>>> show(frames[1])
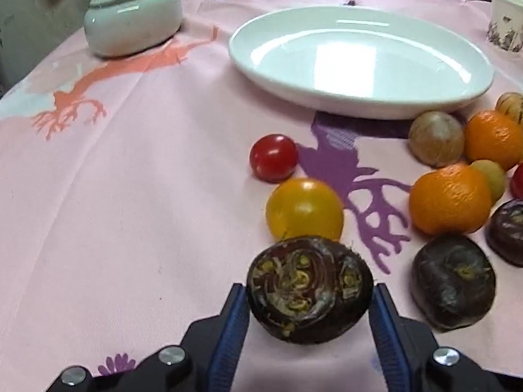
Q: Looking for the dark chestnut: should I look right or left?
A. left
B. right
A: B. right
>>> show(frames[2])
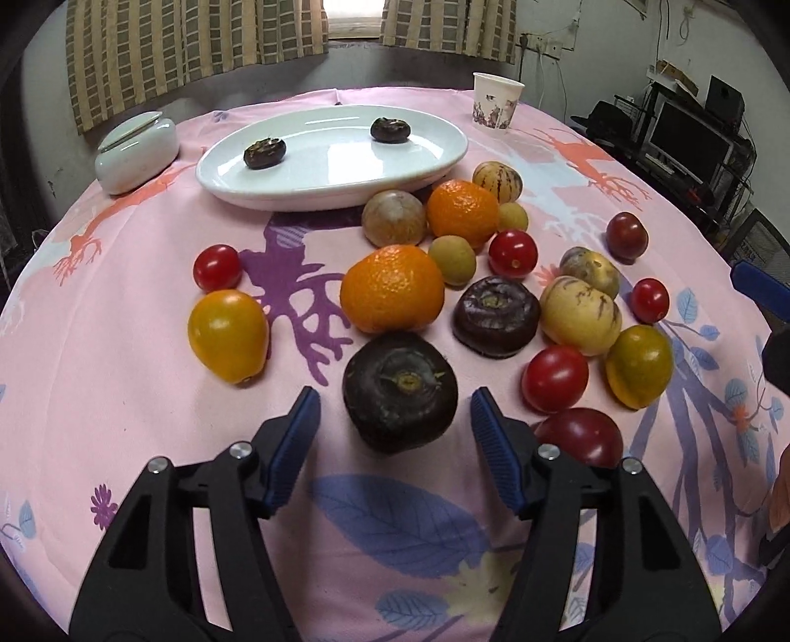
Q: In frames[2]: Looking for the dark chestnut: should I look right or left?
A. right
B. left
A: B. left
